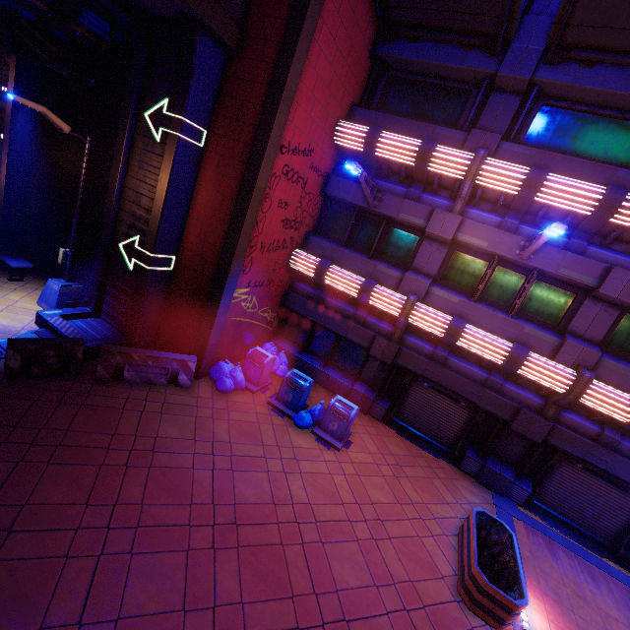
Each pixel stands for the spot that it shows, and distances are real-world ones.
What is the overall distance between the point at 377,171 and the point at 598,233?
695 cm

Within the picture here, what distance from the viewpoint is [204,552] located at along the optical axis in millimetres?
5559

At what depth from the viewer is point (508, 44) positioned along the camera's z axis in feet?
29.8

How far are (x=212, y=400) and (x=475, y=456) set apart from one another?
8.95m

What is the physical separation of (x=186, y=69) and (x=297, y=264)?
21.3ft

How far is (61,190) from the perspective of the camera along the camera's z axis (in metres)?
12.3

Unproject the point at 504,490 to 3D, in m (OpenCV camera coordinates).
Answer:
(6.14, 5.69, 10.20)

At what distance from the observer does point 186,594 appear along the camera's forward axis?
493 cm

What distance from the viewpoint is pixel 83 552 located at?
16.2 ft

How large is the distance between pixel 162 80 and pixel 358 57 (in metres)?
6.12

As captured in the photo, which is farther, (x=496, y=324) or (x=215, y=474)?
(x=496, y=324)

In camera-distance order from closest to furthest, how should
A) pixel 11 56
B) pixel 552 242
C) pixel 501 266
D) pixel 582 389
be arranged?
pixel 582 389
pixel 552 242
pixel 501 266
pixel 11 56

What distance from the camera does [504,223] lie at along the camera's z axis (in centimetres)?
974

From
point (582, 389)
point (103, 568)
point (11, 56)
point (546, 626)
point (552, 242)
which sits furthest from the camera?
point (11, 56)

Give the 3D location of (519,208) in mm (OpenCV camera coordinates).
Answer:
(6165, -3224, 9508)

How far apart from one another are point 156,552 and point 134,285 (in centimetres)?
761

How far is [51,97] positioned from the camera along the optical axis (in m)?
12.0

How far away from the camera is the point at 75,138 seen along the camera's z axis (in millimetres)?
11602

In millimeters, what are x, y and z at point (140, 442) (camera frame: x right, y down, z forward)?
(-3989, 2910, 7191)

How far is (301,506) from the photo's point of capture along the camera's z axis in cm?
718

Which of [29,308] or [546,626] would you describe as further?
[29,308]

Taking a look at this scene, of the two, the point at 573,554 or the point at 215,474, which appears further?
the point at 573,554

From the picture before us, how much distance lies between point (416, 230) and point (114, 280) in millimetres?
10484
